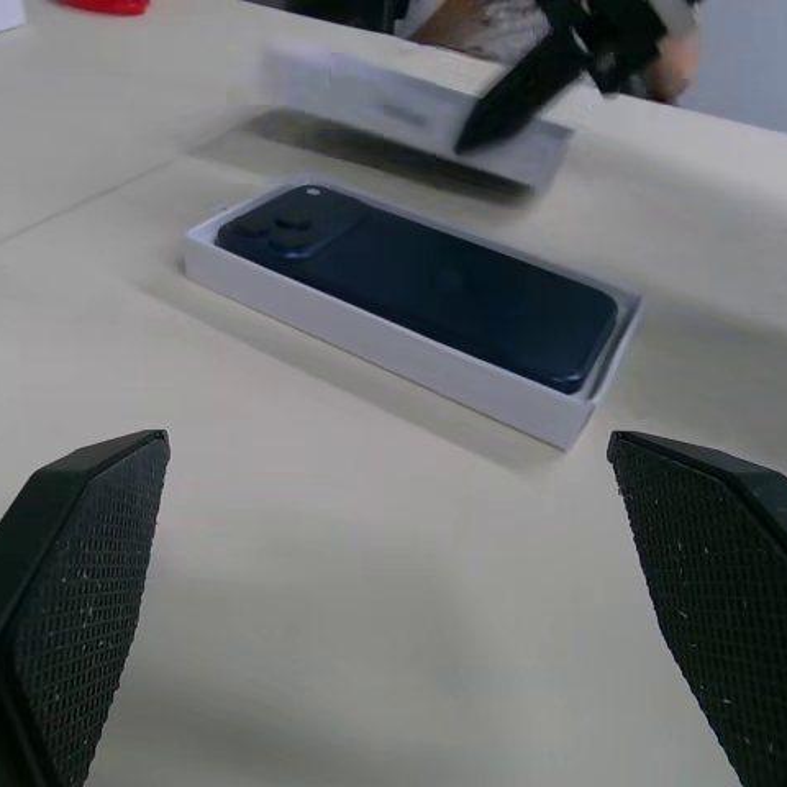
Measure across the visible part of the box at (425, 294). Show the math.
True size ≈ 17.1 cm
Opposite edges: (231, 208), (611, 377)
Apparent size = √((611 − 231)² + (377 − 208)²) = 416 px
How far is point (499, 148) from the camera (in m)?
0.36
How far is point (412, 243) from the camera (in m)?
0.27
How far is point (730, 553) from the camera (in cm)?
7.2
